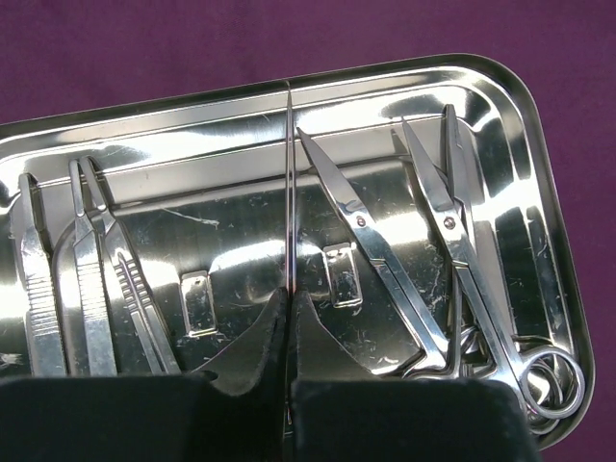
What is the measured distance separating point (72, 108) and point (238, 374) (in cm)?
14.3

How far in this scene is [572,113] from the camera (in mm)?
166

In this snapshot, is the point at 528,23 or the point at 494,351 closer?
the point at 494,351

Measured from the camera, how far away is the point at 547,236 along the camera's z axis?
0.514 feet

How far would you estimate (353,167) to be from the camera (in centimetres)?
15.7

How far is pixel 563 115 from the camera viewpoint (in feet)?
0.544

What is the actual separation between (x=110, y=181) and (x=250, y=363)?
0.370 feet

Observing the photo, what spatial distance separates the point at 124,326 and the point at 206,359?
3.5cm

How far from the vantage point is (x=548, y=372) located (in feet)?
0.495

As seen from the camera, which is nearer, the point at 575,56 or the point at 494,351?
the point at 494,351

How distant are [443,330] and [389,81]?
0.347ft

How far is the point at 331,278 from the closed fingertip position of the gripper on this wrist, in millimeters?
17

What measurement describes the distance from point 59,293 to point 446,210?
0.159 m

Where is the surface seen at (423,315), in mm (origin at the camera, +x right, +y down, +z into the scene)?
(44, 33, 151)

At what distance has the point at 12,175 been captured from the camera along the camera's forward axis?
0.489ft

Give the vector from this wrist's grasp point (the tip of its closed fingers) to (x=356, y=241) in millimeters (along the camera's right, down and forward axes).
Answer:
(26, -22, 6)

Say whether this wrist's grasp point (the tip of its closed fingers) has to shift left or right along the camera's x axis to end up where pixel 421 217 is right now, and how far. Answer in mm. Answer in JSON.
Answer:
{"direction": "right", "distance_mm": 53}

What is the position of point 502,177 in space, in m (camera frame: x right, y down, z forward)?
(0.080, -0.024, 0.159)

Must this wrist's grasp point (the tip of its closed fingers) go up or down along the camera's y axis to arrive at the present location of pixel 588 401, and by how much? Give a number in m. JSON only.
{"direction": "down", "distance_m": 0.042}

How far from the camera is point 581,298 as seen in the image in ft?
0.526

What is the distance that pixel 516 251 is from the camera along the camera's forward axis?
0.516ft

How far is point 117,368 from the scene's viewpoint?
0.147 m

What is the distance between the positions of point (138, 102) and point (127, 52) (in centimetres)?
2.3

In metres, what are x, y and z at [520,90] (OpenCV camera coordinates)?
(0.086, -0.060, 0.156)
